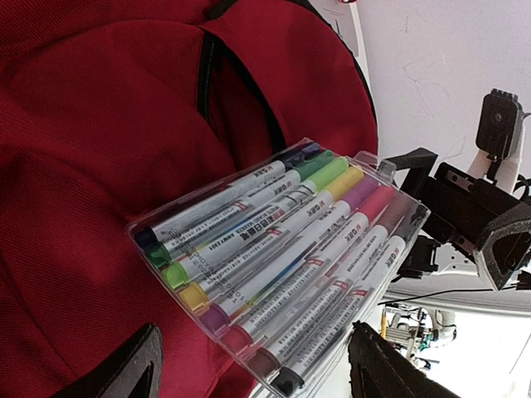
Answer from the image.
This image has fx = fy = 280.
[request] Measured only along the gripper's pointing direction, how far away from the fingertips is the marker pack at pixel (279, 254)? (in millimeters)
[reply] 39 mm.
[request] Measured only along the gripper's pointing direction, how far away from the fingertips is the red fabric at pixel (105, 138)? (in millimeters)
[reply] 39 mm.
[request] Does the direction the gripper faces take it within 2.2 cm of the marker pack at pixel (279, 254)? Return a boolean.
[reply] True
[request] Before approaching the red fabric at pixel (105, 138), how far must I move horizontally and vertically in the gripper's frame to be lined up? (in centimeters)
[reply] Left 6 cm; up 6 cm.
